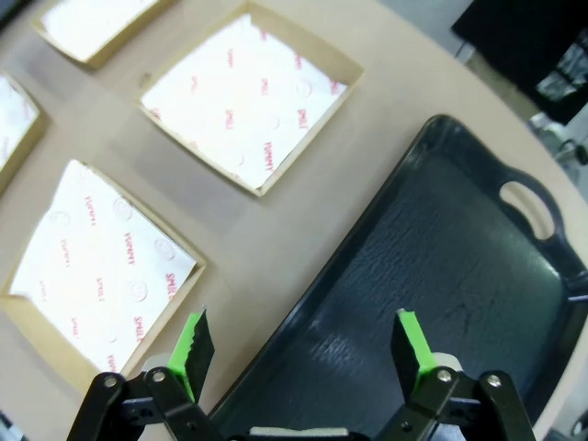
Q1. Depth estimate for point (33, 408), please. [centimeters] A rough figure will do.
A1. about 21cm

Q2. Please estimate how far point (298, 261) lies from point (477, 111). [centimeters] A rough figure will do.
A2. about 25cm

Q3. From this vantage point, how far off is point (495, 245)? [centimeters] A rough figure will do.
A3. about 28cm

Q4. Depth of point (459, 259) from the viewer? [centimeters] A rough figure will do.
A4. about 27cm

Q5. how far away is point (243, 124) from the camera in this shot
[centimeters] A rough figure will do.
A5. about 27cm

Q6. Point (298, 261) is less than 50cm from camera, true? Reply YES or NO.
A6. YES

